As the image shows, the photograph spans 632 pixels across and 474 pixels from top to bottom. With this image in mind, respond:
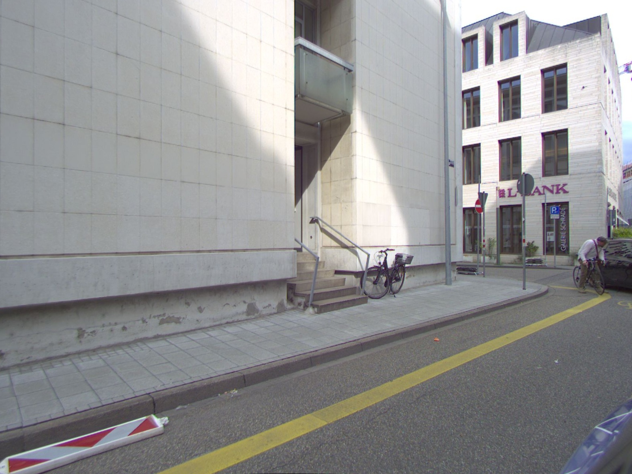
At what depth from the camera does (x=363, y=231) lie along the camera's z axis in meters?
9.01

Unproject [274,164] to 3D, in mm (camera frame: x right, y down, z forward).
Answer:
(-747, -1254, 6980)

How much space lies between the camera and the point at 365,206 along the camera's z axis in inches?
358

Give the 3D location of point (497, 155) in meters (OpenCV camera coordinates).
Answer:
(11.55, -4.99, 25.75)

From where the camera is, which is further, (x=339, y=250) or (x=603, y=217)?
(x=603, y=217)

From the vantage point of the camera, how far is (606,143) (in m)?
22.5

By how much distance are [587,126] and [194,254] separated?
2461cm

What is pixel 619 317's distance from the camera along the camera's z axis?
7.62 m

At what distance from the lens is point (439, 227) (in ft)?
38.9

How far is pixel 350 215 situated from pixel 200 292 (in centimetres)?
416

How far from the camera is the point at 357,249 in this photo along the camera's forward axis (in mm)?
8856

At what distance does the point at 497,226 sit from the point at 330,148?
19946 mm

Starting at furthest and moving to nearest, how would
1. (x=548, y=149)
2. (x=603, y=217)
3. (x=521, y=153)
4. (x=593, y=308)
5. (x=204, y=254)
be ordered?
(x=521, y=153), (x=548, y=149), (x=603, y=217), (x=593, y=308), (x=204, y=254)

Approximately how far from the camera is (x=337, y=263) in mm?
9196

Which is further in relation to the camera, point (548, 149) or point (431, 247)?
point (548, 149)

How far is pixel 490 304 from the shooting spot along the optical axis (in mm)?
8756

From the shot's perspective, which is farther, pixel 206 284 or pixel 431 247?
pixel 431 247

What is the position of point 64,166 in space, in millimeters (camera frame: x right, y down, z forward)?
(-2997, -810, 4485)

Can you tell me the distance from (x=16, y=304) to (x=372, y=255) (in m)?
6.85

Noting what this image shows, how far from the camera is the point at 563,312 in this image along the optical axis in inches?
324

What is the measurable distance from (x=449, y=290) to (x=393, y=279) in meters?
1.60

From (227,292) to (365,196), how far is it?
417cm

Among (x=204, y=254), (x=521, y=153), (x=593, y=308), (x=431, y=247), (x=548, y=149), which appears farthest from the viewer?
(x=521, y=153)
